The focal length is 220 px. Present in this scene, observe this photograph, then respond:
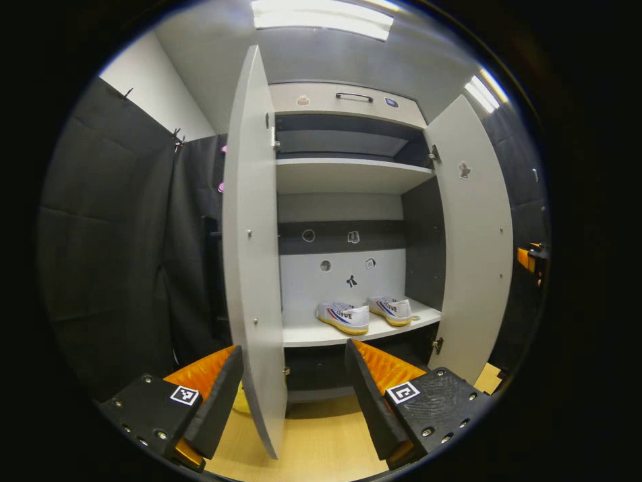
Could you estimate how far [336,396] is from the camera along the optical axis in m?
0.480

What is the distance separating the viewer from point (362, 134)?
622mm

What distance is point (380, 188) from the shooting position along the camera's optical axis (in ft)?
2.374

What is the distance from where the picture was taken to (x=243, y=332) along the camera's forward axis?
17.5 cm

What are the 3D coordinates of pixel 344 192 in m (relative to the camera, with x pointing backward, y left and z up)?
(-0.755, -0.087, 0.199)

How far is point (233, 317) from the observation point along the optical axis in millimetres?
175

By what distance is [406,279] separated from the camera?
2.626 feet

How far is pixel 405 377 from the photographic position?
8.7cm

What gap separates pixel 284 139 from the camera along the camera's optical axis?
2.053 ft

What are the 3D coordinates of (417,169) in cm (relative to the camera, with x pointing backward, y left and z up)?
(-54.3, -28.2, 22.8)

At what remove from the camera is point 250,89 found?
21.2 cm
